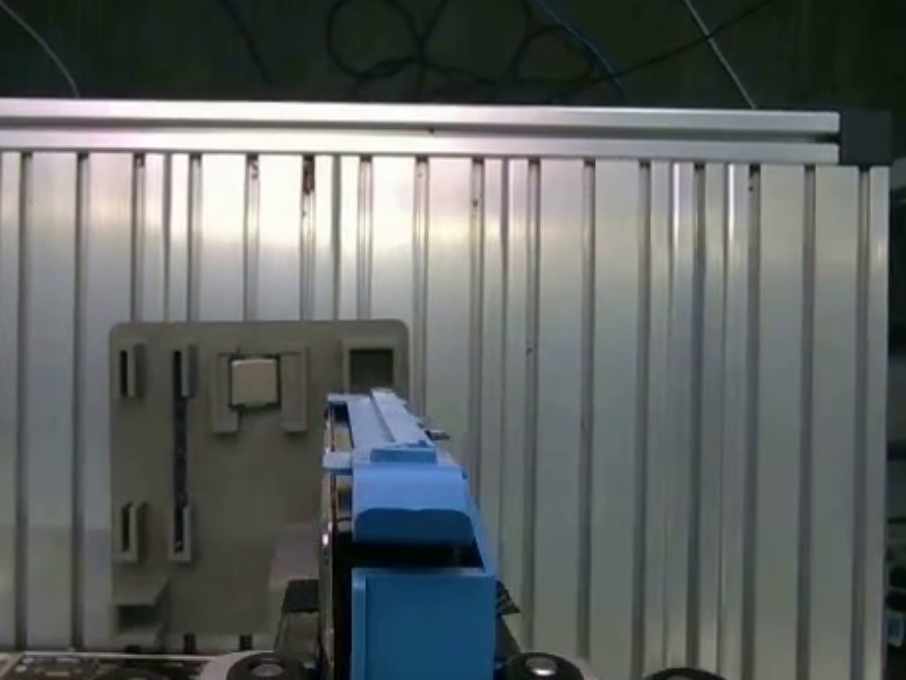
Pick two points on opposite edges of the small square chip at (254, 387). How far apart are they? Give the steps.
Physical size: about 3.3 cm
Edge pixels: (254, 358), (254, 407)
Size in pixels = 407 - 358 = 49 px
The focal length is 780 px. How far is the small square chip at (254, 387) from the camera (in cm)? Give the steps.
Depth = focal length * physical size / size in pixels = 780 * 3.3 / 49 = 52.5 cm
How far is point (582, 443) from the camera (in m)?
0.553
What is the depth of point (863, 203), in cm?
55.7
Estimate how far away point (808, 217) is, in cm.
55.8
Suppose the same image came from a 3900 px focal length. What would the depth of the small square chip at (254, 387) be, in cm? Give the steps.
Depth = focal length * physical size / size in pixels = 3900 * 3.3 / 49 = 262.7 cm
